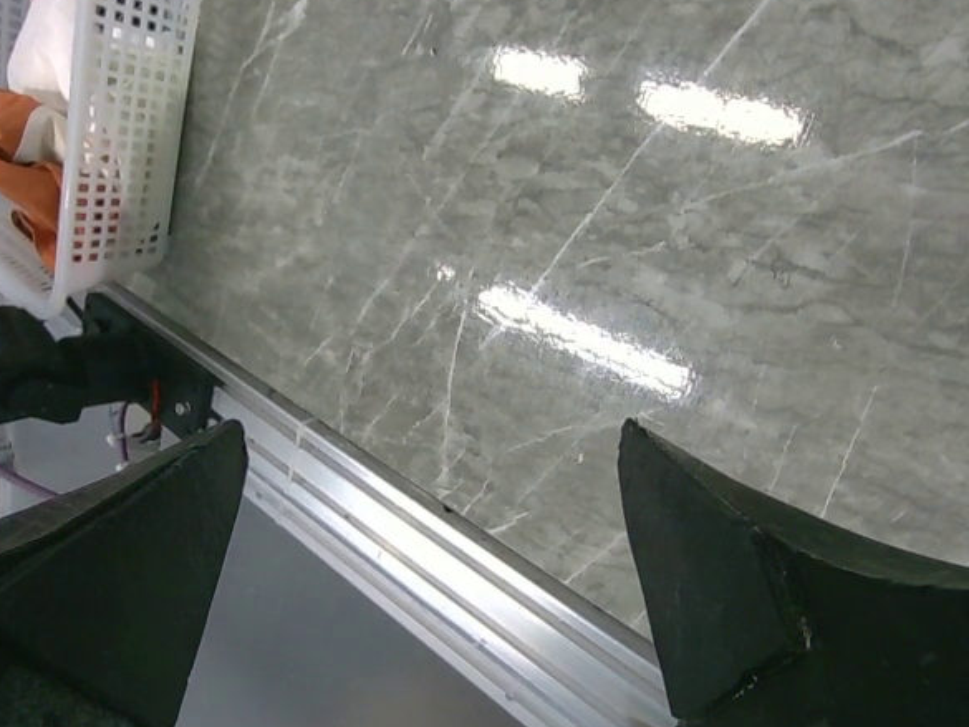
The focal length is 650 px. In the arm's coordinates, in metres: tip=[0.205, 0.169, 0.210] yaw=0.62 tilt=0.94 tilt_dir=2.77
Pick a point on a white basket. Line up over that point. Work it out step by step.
White basket: pixel (138, 7)
Going straight down, the gripper lands at: (699, 348)
Gap right in the image ≈ -0.356 m
Gap up in the image ≈ 0.214 m
Image right, in the arm's axes = (cos(yaw), sin(yaw)) = (cos(0.62), sin(0.62)) = (0.814, 0.581)
Image up, in the arm's axes = (-sin(yaw), cos(yaw)) = (-0.581, 0.814)
Move = gap right × image right + gap up × image up = -0.356 × (0.814, 0.581) + 0.214 × (-0.581, 0.814) = (-0.414, -0.033) m
New position = tip + move = (0.205, 0.169) + (-0.414, -0.033) = (-0.209, 0.136) m
Distance to move = √((-0.414)² + (-0.033)²) = 0.415 m
Lined up already (within 0.02 m)? 0.415 ≥ 0.02, so no
